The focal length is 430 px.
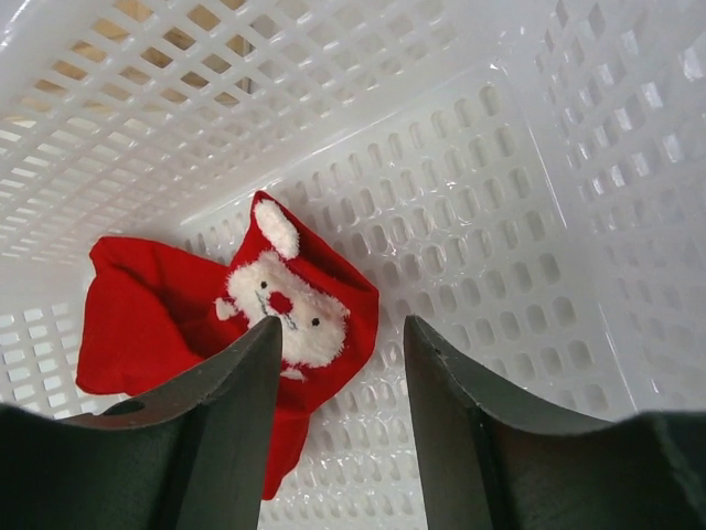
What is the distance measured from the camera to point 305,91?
0.156 meters

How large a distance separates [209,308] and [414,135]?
125mm

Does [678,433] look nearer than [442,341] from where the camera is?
Yes

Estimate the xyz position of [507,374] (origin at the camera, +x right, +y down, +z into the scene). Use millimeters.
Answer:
(59, 40, 163)

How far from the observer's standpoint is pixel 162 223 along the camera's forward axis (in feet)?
0.744

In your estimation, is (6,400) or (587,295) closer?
(587,295)

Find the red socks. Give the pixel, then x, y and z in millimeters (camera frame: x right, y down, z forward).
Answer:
(154, 320), at (-98, 26, 213)

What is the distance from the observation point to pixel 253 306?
7.49 inches

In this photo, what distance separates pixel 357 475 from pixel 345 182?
13.3 centimetres

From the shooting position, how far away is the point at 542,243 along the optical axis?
0.153 m

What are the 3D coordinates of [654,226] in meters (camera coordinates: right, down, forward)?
(0.075, -0.010, 0.106)

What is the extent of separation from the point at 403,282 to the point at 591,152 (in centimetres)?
8.3

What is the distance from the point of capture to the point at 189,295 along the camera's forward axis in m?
0.216

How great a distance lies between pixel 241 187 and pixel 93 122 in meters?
0.071

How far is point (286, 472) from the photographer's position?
187 mm

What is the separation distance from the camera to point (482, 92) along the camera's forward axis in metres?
0.157

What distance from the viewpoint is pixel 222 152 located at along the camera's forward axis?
0.181m

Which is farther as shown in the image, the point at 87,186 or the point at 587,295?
the point at 87,186
